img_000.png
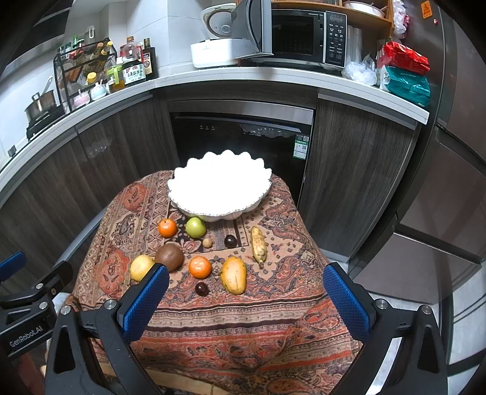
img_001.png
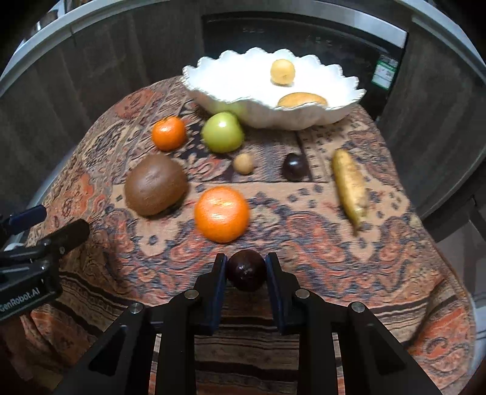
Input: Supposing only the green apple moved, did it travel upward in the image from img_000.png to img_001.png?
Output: yes
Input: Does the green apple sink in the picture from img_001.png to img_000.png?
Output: yes
